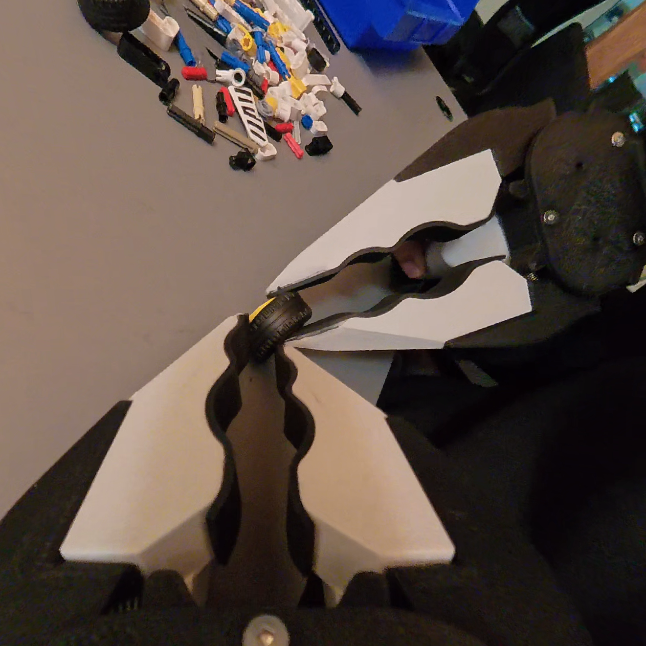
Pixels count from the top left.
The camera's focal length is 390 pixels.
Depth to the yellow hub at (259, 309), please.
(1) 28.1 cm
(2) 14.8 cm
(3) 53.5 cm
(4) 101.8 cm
2
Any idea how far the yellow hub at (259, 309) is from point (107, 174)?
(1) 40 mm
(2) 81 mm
2
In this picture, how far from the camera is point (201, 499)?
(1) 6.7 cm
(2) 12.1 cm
1
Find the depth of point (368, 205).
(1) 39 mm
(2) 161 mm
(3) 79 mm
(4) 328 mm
2
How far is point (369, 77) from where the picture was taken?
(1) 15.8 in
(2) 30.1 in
1
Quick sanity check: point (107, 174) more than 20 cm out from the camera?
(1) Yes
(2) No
2
